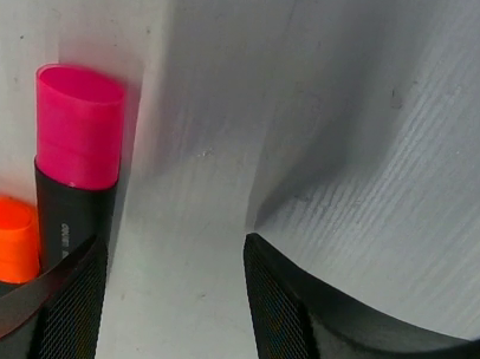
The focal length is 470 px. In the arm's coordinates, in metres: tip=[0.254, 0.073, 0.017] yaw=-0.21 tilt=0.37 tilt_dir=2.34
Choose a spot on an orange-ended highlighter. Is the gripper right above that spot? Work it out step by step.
Orange-ended highlighter: pixel (1, 223)
Spot straight below the gripper: (187, 214)
Gap right in the image ≈ -0.066 m
Gap up in the image ≈ -0.011 m
Image right, in the arm's axes = (cos(yaw), sin(yaw)) = (cos(-0.21), sin(-0.21)) = (0.978, -0.208)
Image up, in the arm's axes = (-sin(yaw), cos(yaw)) = (0.208, 0.978)
Move = gap right × image right + gap up × image up = -0.066 × (0.978, -0.208) + (-0.011) × (0.208, 0.978) = (-0.067, 0.003) m
New position = tip + move = (0.254, 0.073) + (-0.067, 0.003) = (0.187, 0.076) m
Distance to move = √((-0.067)² + 0.003²) = 0.067 m
Lined up (within 0.02 m)? 0.067 ≥ 0.02, so no
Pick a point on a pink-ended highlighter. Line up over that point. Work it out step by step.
Pink-ended highlighter: pixel (80, 102)
Spot straight below the gripper: (187, 214)
Gap right in the image ≈ -0.024 m
Gap up in the image ≈ 0.048 m
Image right, in the arm's axes = (cos(yaw), sin(yaw)) = (cos(-0.21), sin(-0.21)) = (0.978, -0.208)
Image up, in the arm's axes = (-sin(yaw), cos(yaw)) = (0.208, 0.978)
Move = gap right × image right + gap up × image up = -0.024 × (0.978, -0.208) + 0.048 × (0.208, 0.978) = (-0.013, 0.052) m
New position = tip + move = (0.254, 0.073) + (-0.013, 0.052) = (0.241, 0.125) m
Distance to move = √((-0.013)² + 0.052²) = 0.054 m
Lined up before the move (within 0.02 m)? 0.054 ≥ 0.02, so no
